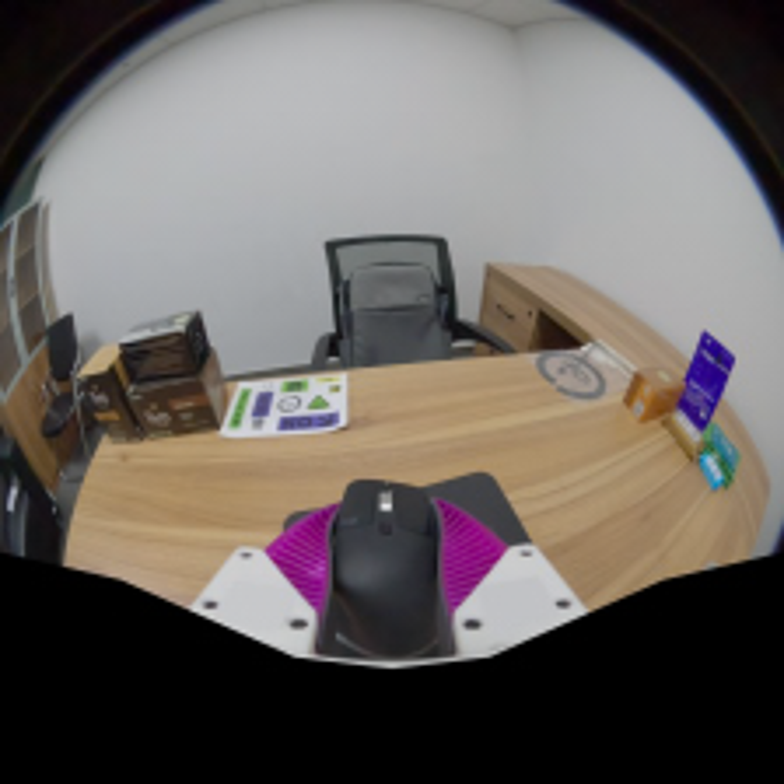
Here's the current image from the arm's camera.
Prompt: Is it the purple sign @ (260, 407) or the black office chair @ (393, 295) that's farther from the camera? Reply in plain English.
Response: Looks like the black office chair.

